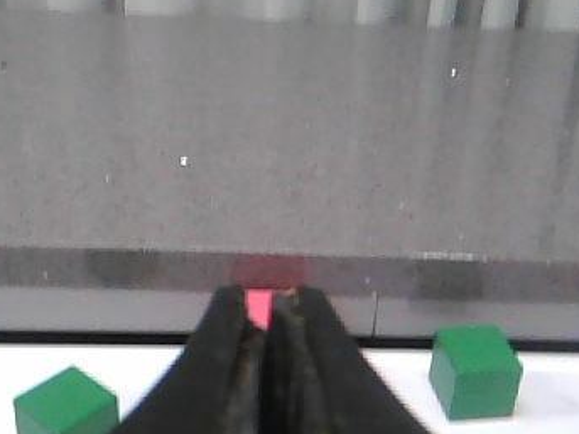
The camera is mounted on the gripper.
distance from the spot at (x=319, y=142) to the spot at (x=468, y=242)?
A) 20.8 cm
B) 31.9 cm
A
Estimate how far from the lens the spot at (x=468, y=242) is.
A) 65.3 cm
B) 139.4 cm
C) 30.6 cm
A
Distance from camera: which is greater, the spot at (x=449, y=291) or the spot at (x=319, y=142)?
A) the spot at (x=449, y=291)
B) the spot at (x=319, y=142)
B
How far does the spot at (x=36, y=254) lie from the point of view of this shot?
A) 62.1 cm
B) 31.0 cm
C) 15.5 cm
A
Estimate depth: the spot at (x=2, y=416).
A) 59.7 cm
B) 84.4 cm
A
Can you estimate how far the spot at (x=449, y=291) is from the spot at (x=36, y=254)?
A) 16.8 cm
B) 31.6 cm
B
distance from camera to the spot at (x=257, y=162)?
A) 147.0 cm
B) 38.8 cm
C) 75.6 cm
C
Does the gap between the lens and the spot at (x=390, y=245) exceed 150 cm?
A) No
B) Yes
A
